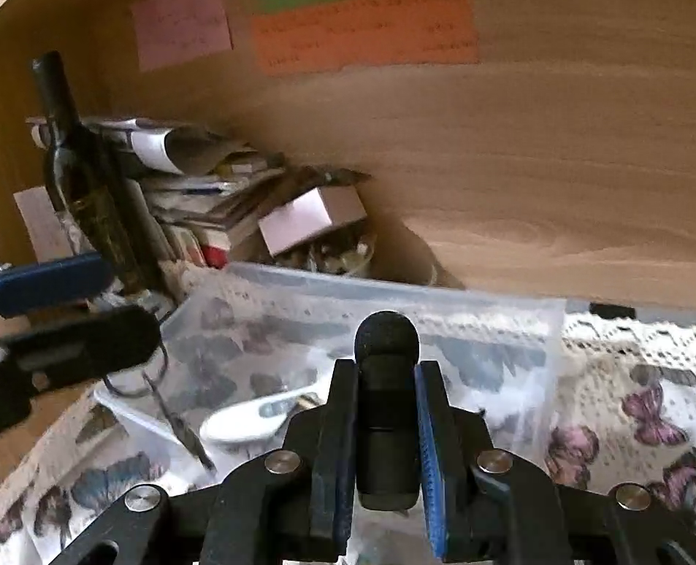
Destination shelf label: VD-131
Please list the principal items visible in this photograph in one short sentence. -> The photograph shows a dark bottle, a stack of papers, a small pale box, a clear plastic container holding a white item, coloured paper notes, a butterfly-patterned cloth and a gripper holding a black object.
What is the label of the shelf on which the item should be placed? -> The item should be placed on the shelf labelled VD-131.
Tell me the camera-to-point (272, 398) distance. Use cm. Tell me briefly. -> 29.7 centimetres, roughly.
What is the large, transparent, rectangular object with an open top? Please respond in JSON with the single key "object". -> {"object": "plastic container"}
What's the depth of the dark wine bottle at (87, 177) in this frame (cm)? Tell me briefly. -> The depth is 32.6 centimetres.
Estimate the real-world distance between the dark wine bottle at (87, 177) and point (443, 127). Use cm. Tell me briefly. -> About 30.2 centimetres, straight-line.
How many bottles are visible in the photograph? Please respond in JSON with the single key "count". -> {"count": 1}
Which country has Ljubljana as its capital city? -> Ljubljana is the capital city of Slovenia.
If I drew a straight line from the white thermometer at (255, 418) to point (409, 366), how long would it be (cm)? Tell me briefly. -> That's roughly 19.4 centimetres.
